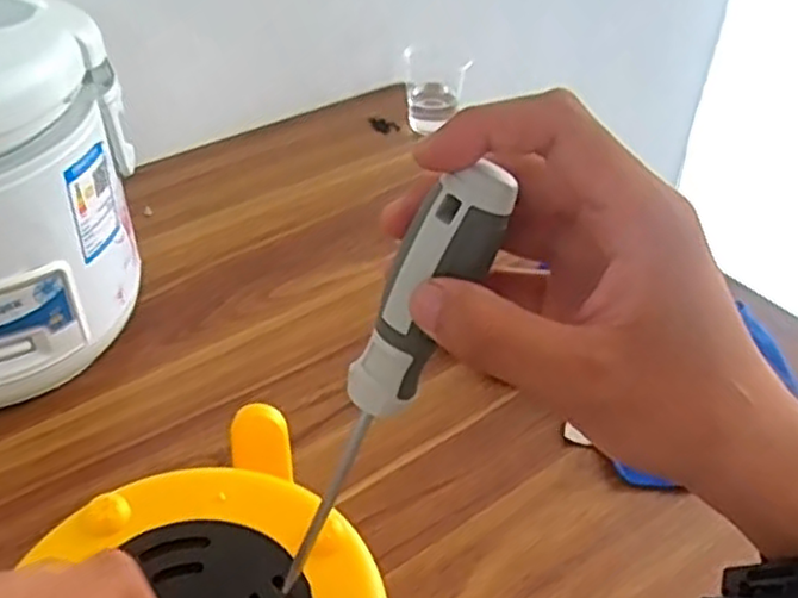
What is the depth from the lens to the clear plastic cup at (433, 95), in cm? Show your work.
Edges: (425, 44), (425, 135)
True size across the line of sight ≈ 9.6 cm
Size in pixels = 135 - 44 = 91 px
Focal length ≈ 800 px
Depth = focal length * true size / size in pixels = 800 * 9.6 / 91 = 84.4 cm
